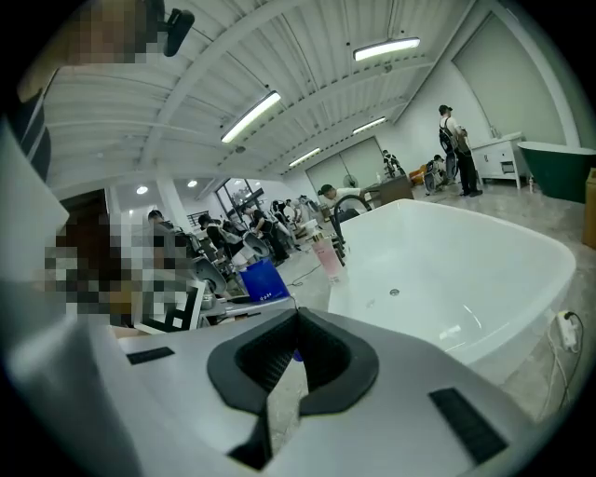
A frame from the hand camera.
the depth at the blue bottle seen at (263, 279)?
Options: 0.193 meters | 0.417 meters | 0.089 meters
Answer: 0.193 meters
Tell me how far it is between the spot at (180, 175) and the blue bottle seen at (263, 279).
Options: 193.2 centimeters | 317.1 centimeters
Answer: 317.1 centimeters
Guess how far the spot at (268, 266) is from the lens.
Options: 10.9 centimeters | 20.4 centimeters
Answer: 20.4 centimeters
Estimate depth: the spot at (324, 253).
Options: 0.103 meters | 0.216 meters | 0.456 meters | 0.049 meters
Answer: 0.456 meters
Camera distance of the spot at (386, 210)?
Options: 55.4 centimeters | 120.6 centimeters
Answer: 120.6 centimeters
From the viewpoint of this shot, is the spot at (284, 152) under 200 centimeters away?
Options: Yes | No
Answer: No
